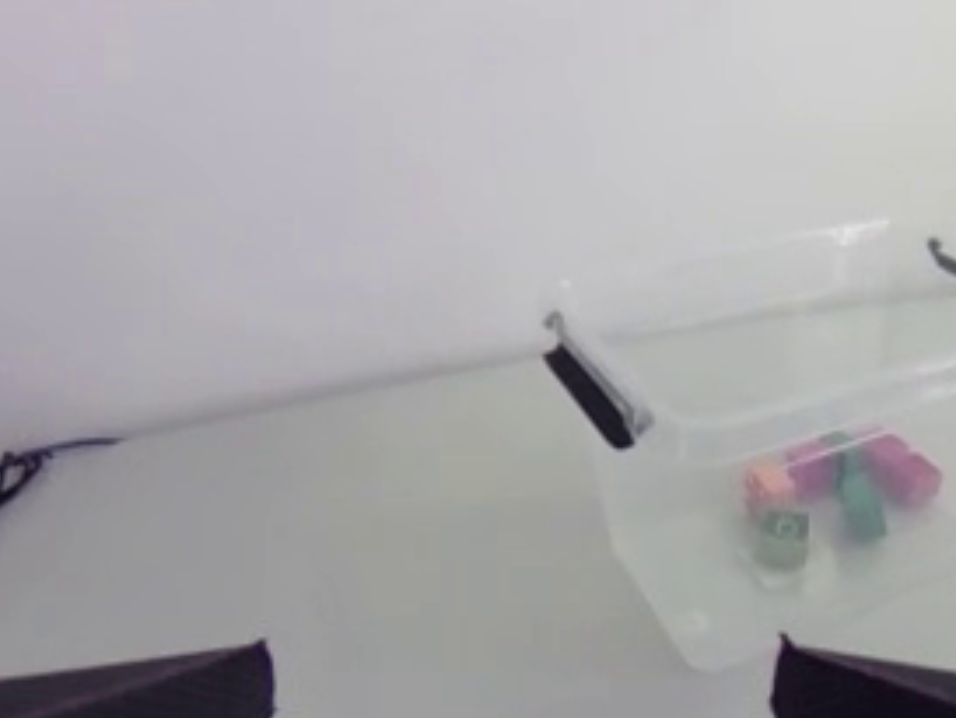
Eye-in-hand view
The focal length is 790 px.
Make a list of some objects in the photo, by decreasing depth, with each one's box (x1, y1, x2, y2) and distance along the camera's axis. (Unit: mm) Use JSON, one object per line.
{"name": "green block", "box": [837, 462, 889, 543], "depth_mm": 387}
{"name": "green block", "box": [753, 508, 809, 571], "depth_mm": 382}
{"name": "pink block", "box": [861, 438, 942, 508], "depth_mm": 375}
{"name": "pink block", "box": [784, 434, 847, 501], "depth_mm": 350}
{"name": "pink block", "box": [742, 462, 798, 515], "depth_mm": 342}

